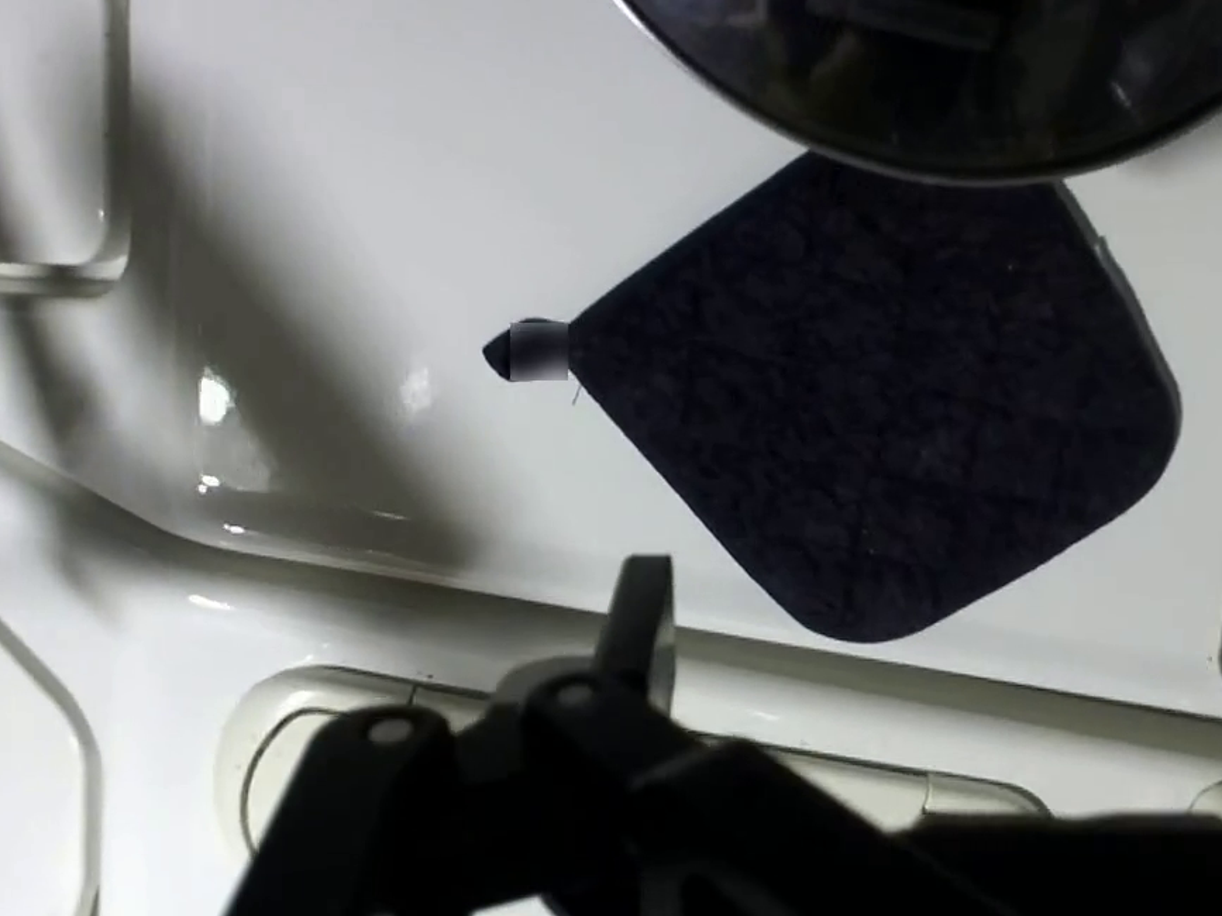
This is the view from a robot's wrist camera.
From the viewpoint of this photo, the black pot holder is 13.7 in away.
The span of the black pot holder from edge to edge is 6.4 in.
